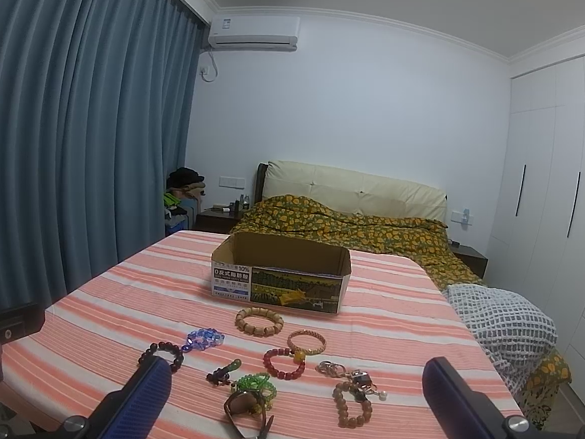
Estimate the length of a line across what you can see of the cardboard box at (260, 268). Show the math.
True size ≈ 28.0 cm
Endpoints: (211, 262), (347, 280)
Apparent size = sqrt((347 - 211)^2 + (280 - 262)^2) = 137 px
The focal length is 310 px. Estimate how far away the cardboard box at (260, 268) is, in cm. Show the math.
Distance = focal length * true size / apparent size = 310 * 28.0 / 137 = 63.4 cm
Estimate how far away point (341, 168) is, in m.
2.70
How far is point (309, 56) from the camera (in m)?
2.38
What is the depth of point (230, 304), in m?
0.63
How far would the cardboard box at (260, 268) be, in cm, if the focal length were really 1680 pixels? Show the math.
Distance = focal length * true size / apparent size = 1680 * 28.0 / 137 = 343.4 cm
